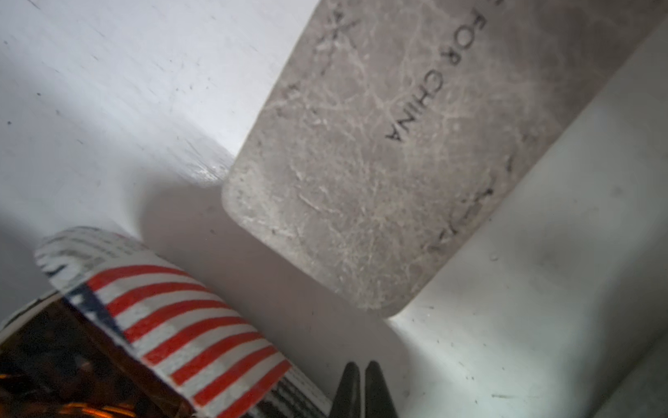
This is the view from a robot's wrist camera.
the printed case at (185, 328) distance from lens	87 millimeters
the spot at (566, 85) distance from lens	61 millimeters
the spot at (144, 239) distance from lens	126 millimeters
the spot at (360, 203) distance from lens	75 millimeters
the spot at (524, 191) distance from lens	96 millimeters
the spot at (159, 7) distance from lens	101 millimeters
